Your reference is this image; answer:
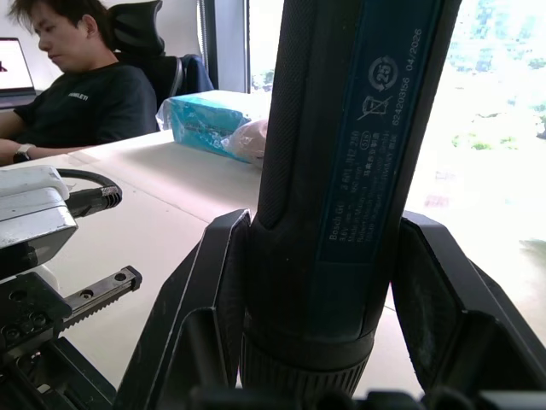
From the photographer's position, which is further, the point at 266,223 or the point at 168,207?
the point at 168,207

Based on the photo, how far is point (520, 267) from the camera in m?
0.326

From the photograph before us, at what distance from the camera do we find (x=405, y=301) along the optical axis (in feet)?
0.246

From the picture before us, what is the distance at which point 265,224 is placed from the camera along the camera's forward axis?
7.6 cm

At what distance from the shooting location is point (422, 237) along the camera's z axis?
0.070 metres

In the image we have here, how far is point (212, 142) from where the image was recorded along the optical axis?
0.613 meters

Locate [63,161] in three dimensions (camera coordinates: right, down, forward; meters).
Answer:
(-0.384, -0.076, 0.603)

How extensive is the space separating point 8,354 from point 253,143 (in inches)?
16.21

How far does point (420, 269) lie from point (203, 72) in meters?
1.206

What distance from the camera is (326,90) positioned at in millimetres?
63

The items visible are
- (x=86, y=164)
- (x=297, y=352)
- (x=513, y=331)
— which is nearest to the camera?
(x=513, y=331)

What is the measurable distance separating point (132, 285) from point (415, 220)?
165mm

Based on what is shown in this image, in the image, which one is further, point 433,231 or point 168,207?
point 168,207

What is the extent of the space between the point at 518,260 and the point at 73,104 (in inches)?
45.47

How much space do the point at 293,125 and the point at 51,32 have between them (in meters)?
1.161

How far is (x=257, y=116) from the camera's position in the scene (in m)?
0.546

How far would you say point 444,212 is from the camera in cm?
41.8

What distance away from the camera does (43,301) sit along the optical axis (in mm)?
153

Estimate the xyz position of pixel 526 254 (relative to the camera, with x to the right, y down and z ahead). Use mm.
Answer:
(267, 54, 346)

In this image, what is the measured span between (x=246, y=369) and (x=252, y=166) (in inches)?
18.99

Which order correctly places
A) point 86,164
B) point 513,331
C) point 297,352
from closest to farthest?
1. point 513,331
2. point 297,352
3. point 86,164

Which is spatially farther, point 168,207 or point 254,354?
point 168,207

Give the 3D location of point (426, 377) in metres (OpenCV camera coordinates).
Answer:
(0.031, 0.035, 0.066)
